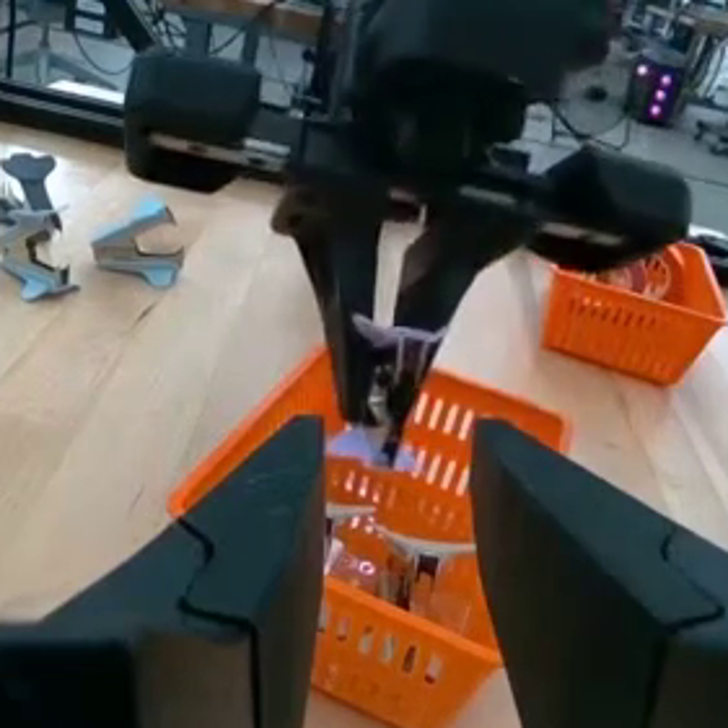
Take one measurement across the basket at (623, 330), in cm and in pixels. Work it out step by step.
Physical size ~ 11.6 cm
Edge pixels: (544, 341), (722, 305)
Apparent size = sqrt((722 - 544)**2 + (341 - 305)**2) = 182 px
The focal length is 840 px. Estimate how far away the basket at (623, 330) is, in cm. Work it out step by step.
Distance from the camera = focal length * physical size / apparent size = 840 * 11.6 / 182 = 53.5 cm
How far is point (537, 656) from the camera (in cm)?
8.1
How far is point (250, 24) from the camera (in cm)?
180.0
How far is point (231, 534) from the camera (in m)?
0.071
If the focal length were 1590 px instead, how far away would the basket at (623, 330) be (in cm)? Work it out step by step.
Distance from the camera = focal length * physical size / apparent size = 1590 * 11.6 / 182 = 101.3 cm
